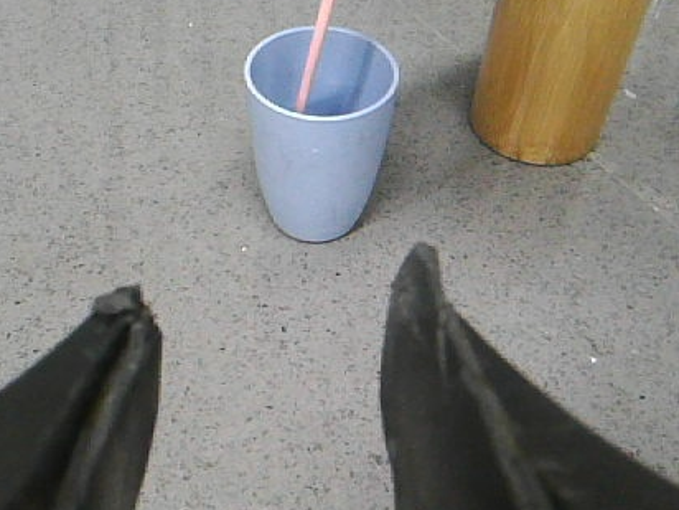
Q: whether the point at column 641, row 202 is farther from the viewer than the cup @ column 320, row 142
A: Yes.
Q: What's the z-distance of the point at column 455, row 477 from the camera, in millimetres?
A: About 98 mm.
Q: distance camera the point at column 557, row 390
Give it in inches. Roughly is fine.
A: About 16 in.
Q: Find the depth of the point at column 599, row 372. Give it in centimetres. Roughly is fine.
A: About 42 cm.
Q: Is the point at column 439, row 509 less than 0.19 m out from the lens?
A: Yes.
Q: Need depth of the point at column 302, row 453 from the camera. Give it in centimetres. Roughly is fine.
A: About 38 cm.
